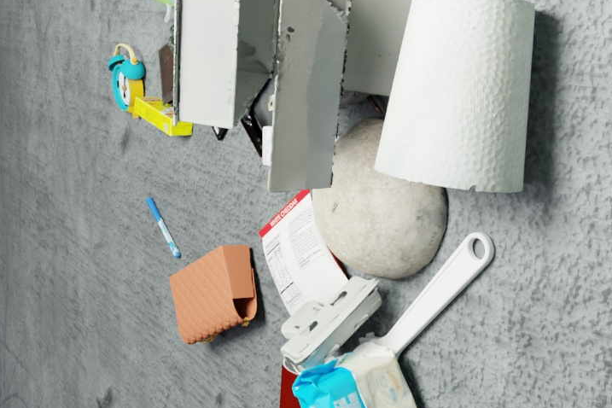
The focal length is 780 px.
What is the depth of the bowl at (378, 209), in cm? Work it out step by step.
Endpoints: (335, 142), (436, 254)
True size ~ 16.2 cm
Apparent size = sqrt((436 - 335)**2 + (254 - 142)**2) = 151 px
Depth = focal length * true size / apparent size = 780 * 16.2 / 151 = 83.7 cm
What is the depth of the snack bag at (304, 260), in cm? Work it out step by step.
Endpoints: (285, 205), (328, 302)
True size ~ 13.4 cm
Apparent size = sqrt((328 - 285)**2 + (302 - 205)**2) = 106 px
Depth = focal length * true size / apparent size = 780 * 13.4 / 106 = 98.6 cm
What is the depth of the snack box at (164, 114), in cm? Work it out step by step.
Endpoints: (133, 100), (192, 132)
True size ~ 11.2 cm
Apparent size = sqrt((192 - 133)**2 + (132 - 100)**2) = 67 px
Depth = focal length * true size / apparent size = 780 * 11.2 / 67 = 130.4 cm
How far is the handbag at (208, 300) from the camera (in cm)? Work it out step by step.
Endpoints: (208, 252), (223, 332)
True size ~ 11.9 cm
Apparent size = sqrt((223 - 208)**2 + (332 - 252)**2) = 81 px
Depth = focal length * true size / apparent size = 780 * 11.9 / 81 = 114.6 cm
